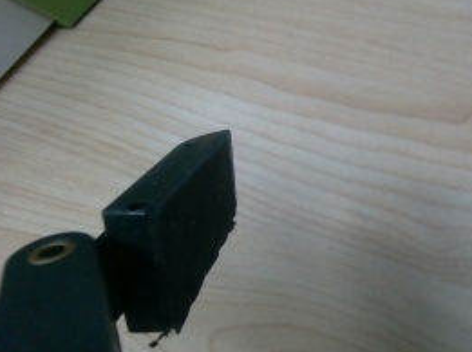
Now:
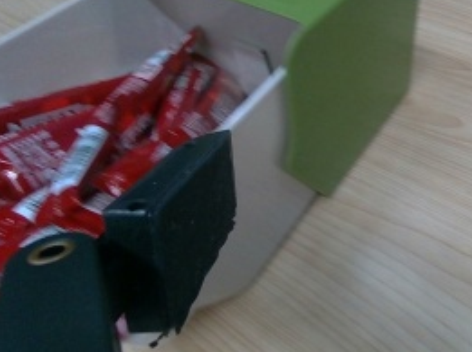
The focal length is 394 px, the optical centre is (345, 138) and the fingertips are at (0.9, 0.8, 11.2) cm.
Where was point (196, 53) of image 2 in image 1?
out of view
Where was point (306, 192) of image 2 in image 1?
[39, 22]
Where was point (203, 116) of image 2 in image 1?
out of view
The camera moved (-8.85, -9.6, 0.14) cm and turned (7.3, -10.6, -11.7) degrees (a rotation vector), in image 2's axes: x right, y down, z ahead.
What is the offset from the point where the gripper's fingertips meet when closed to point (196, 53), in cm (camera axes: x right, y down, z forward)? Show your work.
Same point in image 1: out of view, so can't triangulate
Estimated depth: about 26.2 cm
Right of the camera = (x - centre x) * depth / focal length = (196 - 345) * 26.2 / 394 = -9.9 cm
Down from the camera = (y - centre y) * depth / focal length = (53 - 138) * 26.2 / 394 = -5.7 cm
From the fingertips = (right, down, depth) - fingertips = (-9.9, -5.7, 26.2) - (0.9, 0.8, 11.2) = (-10.8, -6.5, 15.0) cm
Between the fingers? no
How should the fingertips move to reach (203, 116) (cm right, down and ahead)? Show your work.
Same point in image 1: out of view, so can't triangulate
Estimated depth: about 19.7 cm
Right of the camera = (x - centre x) * depth / focal length = (203 - 345) * 19.7 / 394 = -7.1 cm
Down from the camera = (y - centre y) * depth / focal length = (116 - 138) * 19.7 / 394 = -1.1 cm
From the fingertips = (right, down, depth) - fingertips = (-7.1, -1.1, 19.7) - (0.9, 0.8, 11.2) = (-8.0, -1.9, 8.5) cm
Between the fingers? no
